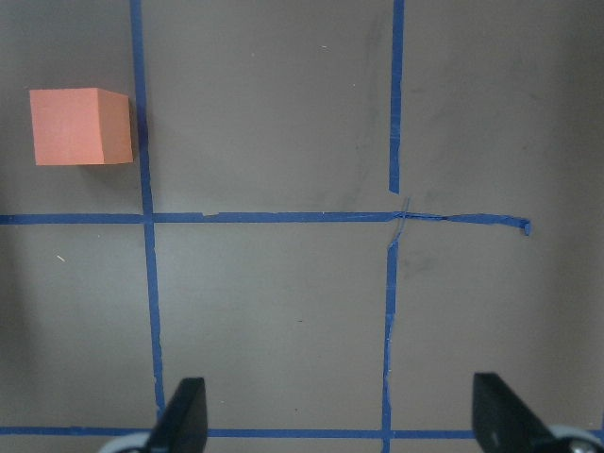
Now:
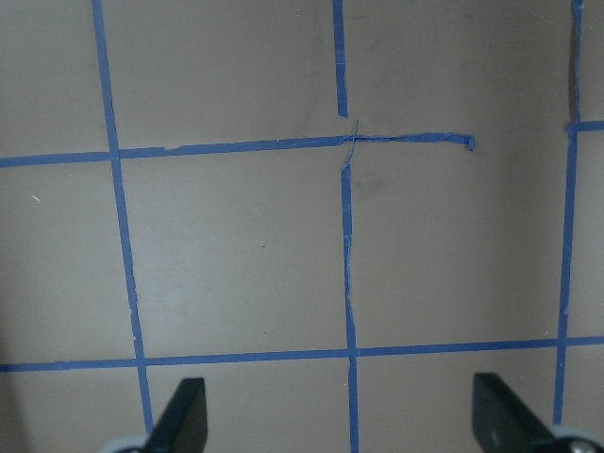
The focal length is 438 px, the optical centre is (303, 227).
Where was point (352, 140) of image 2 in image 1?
[402, 217]
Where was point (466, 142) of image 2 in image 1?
[522, 227]
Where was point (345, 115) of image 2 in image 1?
[397, 191]
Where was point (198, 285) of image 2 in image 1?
[228, 357]
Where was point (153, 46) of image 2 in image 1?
[197, 108]
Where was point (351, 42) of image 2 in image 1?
[408, 116]
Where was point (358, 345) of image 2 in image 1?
[392, 427]
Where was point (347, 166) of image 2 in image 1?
[395, 243]
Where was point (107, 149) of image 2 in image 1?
[140, 212]
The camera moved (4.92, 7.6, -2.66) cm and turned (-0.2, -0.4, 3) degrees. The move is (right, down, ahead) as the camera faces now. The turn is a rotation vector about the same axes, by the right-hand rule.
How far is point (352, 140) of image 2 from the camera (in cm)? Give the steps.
Match in image 1: (402, 217)
Lens distortion: small
With the camera's turn undone = (402, 217) rotated by (0.2, 0.4, -3) degrees = (405, 210)
Disparity in y = 210 - 140 = 70 px
Pixels from centre = 210 - 227 = -17 px
Depth = (focal length * move down - pixels from centre * move ahead) / disparity = (438 * 7.6 - (-17) * (-2.66)) / 70 = (3328.8 - 45.22) / 70 = 3283.58 / 70 = 46.9 cm
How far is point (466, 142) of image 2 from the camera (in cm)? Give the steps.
Match in image 1: (522, 227)
Lens distortion: small
With the camera's turn undone = (522, 227) rotated by (0.2, 0.4, -3) degrees = (526, 214)
Disparity in y = 214 - 142 = 72 px
Pixels from centre = 214 - 227 = -13 px
Depth = (focal length * move down - pixels from centre * move ahead) / disparity = (438 * 7.6 - (-13) * (-2.66)) / 72 = (3328.8 - 34.58) / 72 = 3294.22 / 72 = 45.8 cm
